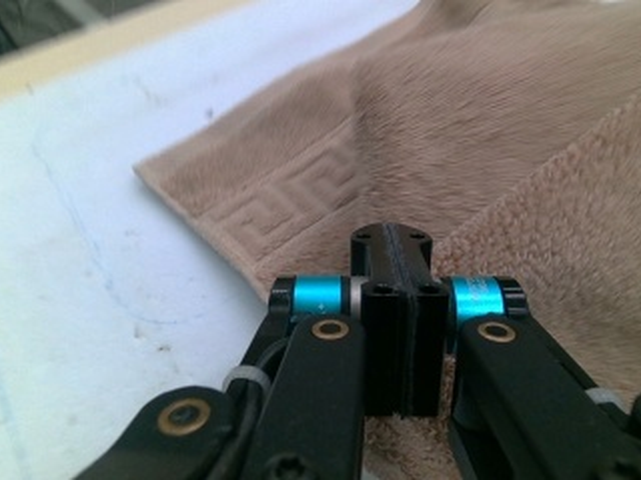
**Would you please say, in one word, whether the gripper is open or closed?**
Closed

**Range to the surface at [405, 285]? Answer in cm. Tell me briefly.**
Roughly 8.4 cm from the viewpoint.

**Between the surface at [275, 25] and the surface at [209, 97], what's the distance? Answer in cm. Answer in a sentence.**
My estimate is 8.6 cm.

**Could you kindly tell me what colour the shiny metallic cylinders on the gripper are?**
The shiny cylinders on the gripper are bright blue.

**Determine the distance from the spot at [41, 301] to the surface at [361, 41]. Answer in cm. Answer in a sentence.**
My estimate is 24.5 cm.

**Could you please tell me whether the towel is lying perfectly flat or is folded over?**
The towel is folded over on itself.

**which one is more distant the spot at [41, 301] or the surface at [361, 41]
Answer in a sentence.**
The surface at [361, 41] lies farther out.

